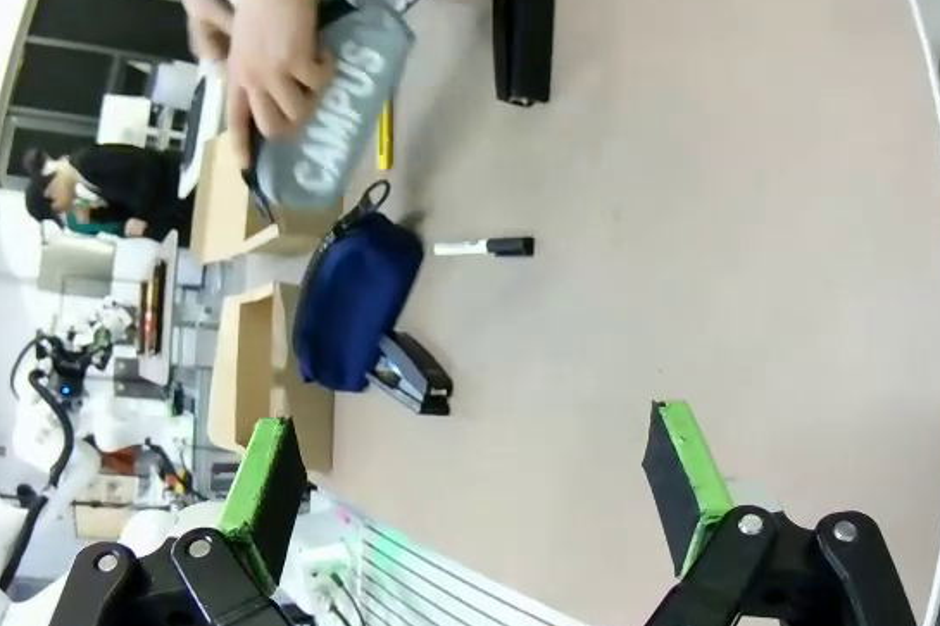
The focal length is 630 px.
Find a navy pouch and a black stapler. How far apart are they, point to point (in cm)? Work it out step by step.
Navy pouch: at (363, 268), depth ~ 61.9 cm
Black stapler: at (406, 373), depth ~ 57.7 cm
Gap across the image ~ 10.7 cm
Depth gap = 61.9 - 57.7 = 4.2 cm
Straight-line distance = sqrt(gap across the image**2 + depth gap**2) = sqrt(10.7**2 + 4.2**2) = 11.5 cm
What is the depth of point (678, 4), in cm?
37.6
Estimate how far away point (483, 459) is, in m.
0.507
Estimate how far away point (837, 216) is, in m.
0.275
